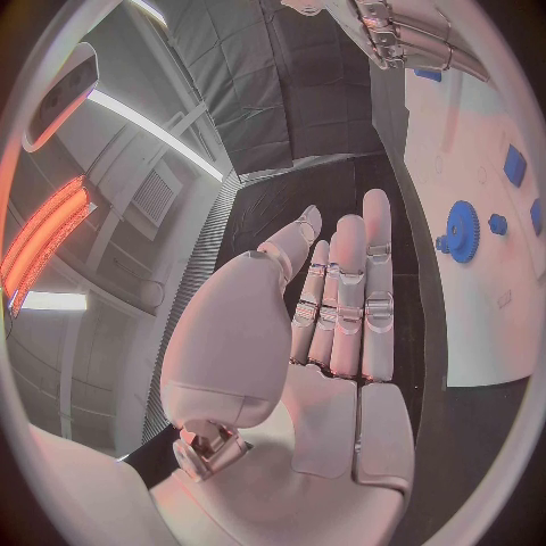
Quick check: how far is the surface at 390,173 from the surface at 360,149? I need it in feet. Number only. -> 1.1
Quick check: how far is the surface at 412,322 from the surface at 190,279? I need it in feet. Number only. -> 5.3
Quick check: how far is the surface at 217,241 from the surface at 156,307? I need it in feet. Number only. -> 2.8
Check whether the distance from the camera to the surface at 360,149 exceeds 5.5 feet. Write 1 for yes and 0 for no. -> 0
